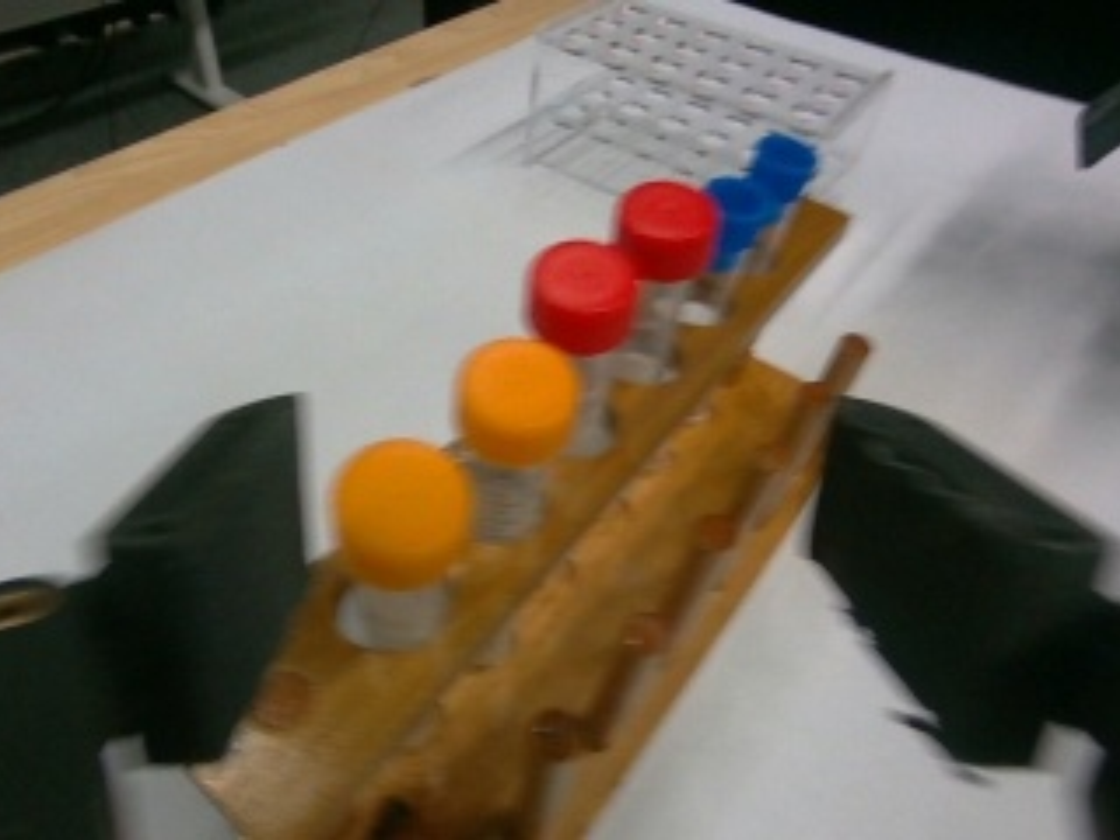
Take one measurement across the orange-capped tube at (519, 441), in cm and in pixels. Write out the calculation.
Actual span ≈ 1.7 cm
Opposite edges: (463, 441), (565, 441)
Span in pixels = 565 − 463 = 102 px
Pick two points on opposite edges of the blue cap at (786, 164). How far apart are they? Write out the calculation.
Actual span ≈ 1.7 cm
Opposite edges: (762, 140), (806, 185)
Span in pixels = √((806 − 762)² + (185 − 140)²) = 63 px
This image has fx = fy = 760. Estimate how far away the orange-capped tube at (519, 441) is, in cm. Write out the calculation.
Distance = focal length × actual span ÷ span in pixels = 760 × 1.7 ÷ 102 = 12.7 cm
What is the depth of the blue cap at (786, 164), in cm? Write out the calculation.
Distance = focal length × actual span ÷ span in pixels = 760 × 1.7 ÷ 63 = 20.5 cm
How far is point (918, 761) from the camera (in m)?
0.211
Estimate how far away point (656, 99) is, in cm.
35.6
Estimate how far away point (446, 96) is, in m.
0.483
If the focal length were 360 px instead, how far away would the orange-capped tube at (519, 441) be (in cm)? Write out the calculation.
Distance = focal length × actual span ÷ span in pixels = 360 × 1.7 ÷ 102 = 6.0 cm
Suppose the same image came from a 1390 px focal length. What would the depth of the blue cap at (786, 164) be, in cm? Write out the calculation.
Distance = focal length × actual span ÷ span in pixels = 1390 × 1.7 ÷ 63 = 37.5 cm
